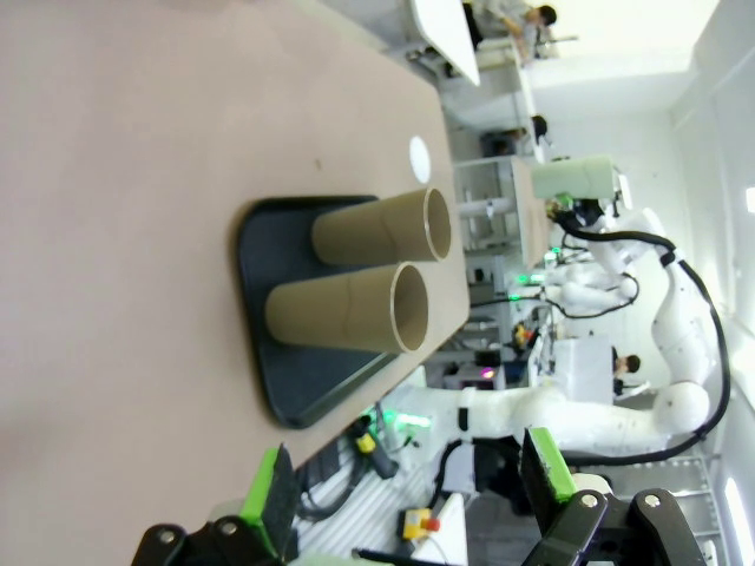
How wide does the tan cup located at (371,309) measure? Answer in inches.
2.8 inches.

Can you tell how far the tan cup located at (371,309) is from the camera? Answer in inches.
14.6 inches.

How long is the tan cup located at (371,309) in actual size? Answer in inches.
6.6 inches.

